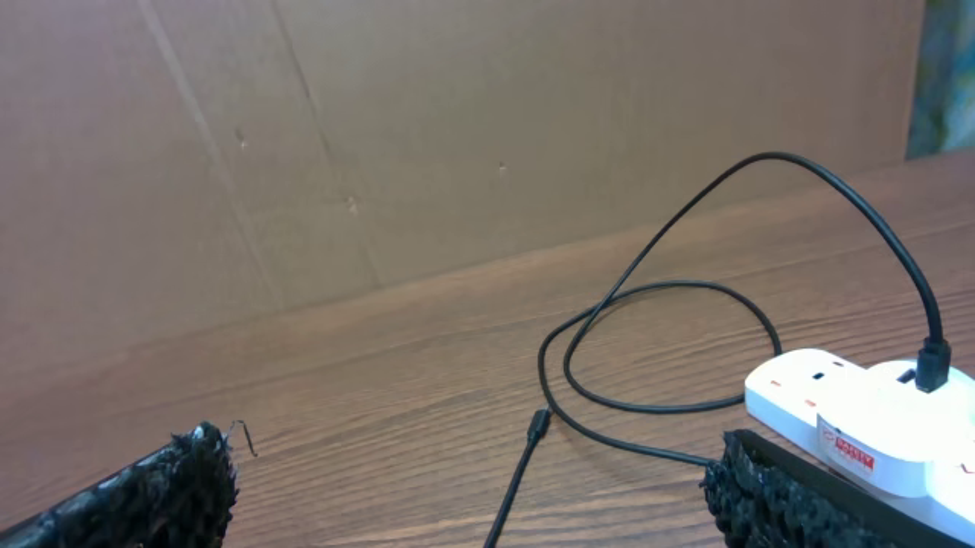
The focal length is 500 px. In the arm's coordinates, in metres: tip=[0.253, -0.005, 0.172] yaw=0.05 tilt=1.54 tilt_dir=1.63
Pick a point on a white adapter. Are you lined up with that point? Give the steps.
White adapter: at (888, 433)
Going straight down, the gripper lands: below the image
Offset right in the image ~ 0.154 m
Offset up in the image ~ 0.098 m
Image right, in the arm's axes = (cos(yaw), sin(yaw)) = (cos(0.05), sin(0.05)) = (0.999, 0.050)
Image up, in the arm's axes = (-sin(yaw), cos(yaw)) = (-0.050, 0.999)
Move = offset right * image right + offset up * image up = 0.154 * (0.999, 0.050) + 0.098 * (-0.050, 0.999) = (0.149, 0.106) m
Target = tip + move = (0.253, -0.005) + (0.149, 0.106) = (0.402, 0.101) m
Distance to move = sqrt(0.149**2 + 0.106**2) = 0.183 m
Lined up (within 0.02 m)? 0.183 >= 0.02, so no
